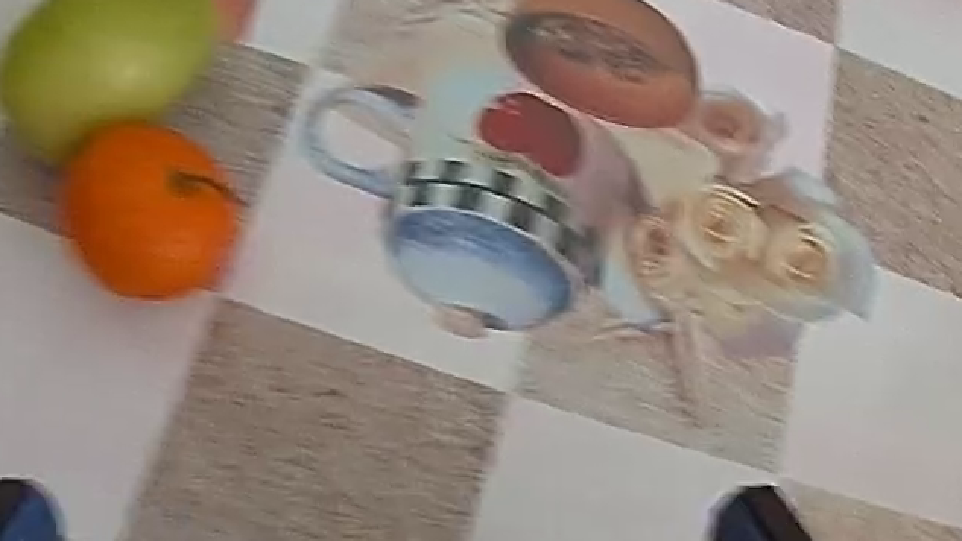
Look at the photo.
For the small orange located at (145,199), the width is 35 mm.
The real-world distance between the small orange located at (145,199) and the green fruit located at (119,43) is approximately 34 mm.
